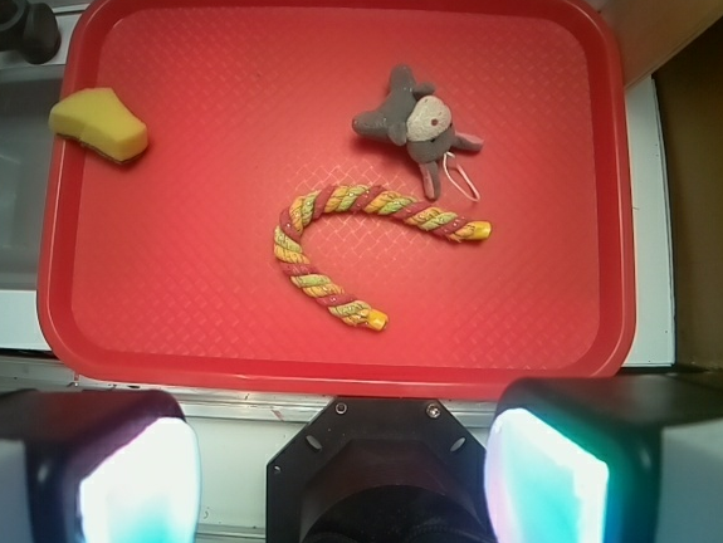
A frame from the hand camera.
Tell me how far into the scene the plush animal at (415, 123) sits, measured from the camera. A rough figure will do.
approx. 309 millimeters

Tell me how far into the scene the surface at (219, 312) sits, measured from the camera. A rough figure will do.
approx. 311 millimeters

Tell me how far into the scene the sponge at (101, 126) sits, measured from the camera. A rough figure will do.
approx. 293 millimeters

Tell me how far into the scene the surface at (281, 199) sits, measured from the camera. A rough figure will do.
approx. 321 millimeters

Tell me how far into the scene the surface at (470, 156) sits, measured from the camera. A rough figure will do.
approx. 333 millimeters

